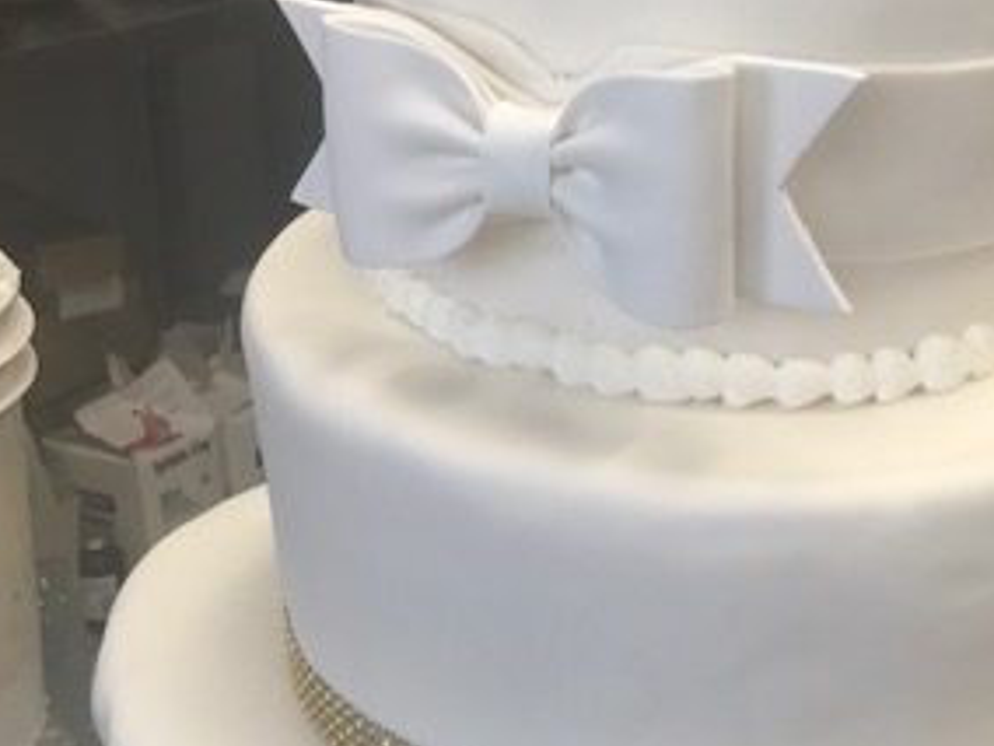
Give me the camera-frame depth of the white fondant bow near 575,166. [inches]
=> ~30.1 in
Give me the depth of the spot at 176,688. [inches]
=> ~37.4 in
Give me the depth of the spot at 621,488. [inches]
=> ~31.1 in
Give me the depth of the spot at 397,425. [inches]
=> ~32.1 in
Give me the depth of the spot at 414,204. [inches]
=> ~31.2 in
